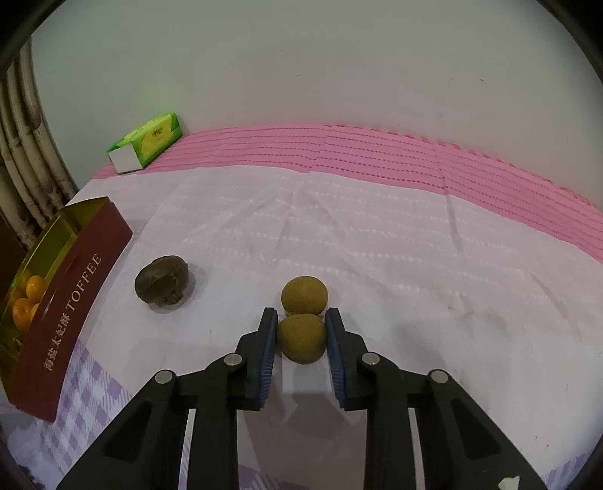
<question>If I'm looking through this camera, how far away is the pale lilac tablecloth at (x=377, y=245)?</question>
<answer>About 6.3 inches.</answer>
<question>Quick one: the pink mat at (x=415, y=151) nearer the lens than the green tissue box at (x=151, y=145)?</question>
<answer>Yes.</answer>
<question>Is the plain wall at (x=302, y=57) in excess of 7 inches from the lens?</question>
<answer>Yes.</answer>
